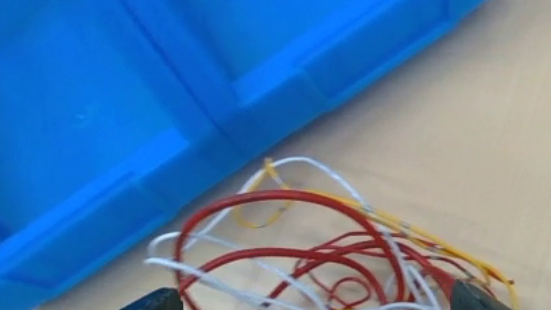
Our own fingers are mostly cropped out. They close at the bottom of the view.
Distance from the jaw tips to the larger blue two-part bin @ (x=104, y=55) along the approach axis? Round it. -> Around 21cm
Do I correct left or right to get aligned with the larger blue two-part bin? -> Left
